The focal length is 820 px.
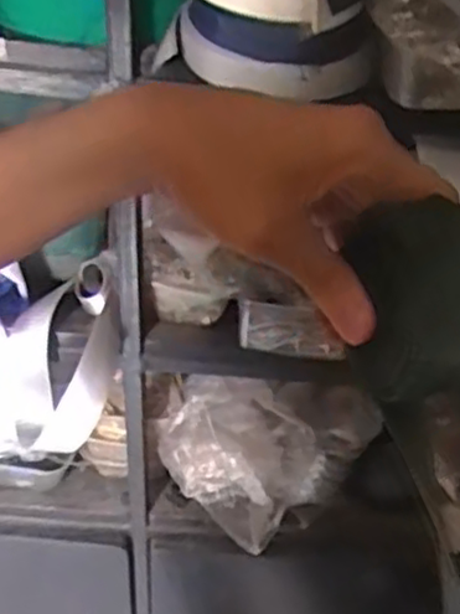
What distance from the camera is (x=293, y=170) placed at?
292 millimetres

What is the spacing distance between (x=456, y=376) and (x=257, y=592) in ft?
2.615

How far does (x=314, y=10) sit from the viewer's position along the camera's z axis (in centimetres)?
49.9

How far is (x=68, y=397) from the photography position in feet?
2.477

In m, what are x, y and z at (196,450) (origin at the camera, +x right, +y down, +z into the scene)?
(-0.035, 0.155, 0.893)

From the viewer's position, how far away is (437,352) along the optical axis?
27.2 centimetres

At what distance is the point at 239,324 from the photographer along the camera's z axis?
738 millimetres

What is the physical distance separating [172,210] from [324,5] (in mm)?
272

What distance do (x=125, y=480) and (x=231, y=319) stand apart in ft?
0.959

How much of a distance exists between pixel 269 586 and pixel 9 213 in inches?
30.69

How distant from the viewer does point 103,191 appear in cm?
32.0

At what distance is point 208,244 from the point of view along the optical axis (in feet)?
2.350

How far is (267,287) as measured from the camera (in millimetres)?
710

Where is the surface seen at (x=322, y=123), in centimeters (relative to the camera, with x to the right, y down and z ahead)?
(3.3, -6.5, 28.9)

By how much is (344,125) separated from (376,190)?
0.087ft

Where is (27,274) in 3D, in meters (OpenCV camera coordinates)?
(-0.181, -0.029, 0.762)

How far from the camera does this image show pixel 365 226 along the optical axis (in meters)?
0.300
